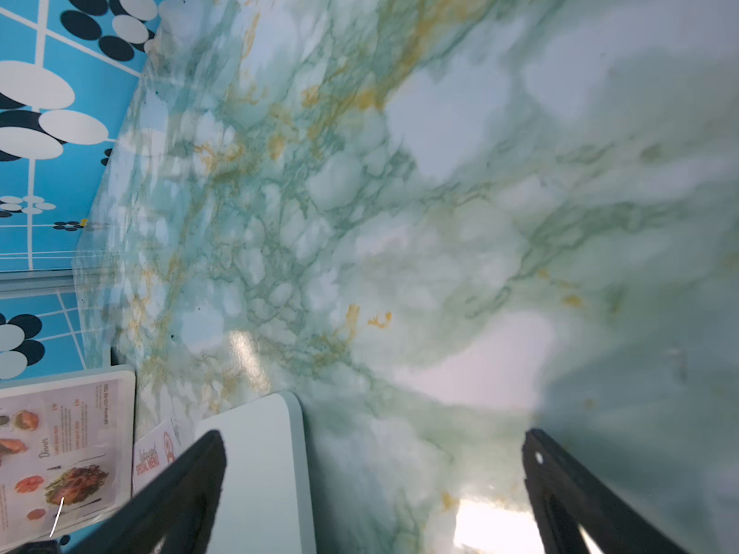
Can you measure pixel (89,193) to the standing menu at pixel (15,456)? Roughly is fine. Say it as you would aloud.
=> Three hundred sixteen millimetres
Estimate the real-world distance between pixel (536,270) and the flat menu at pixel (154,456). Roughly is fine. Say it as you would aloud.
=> Four hundred twenty-seven millimetres
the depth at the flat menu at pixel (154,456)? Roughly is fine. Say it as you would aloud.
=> Three hundred forty-five millimetres
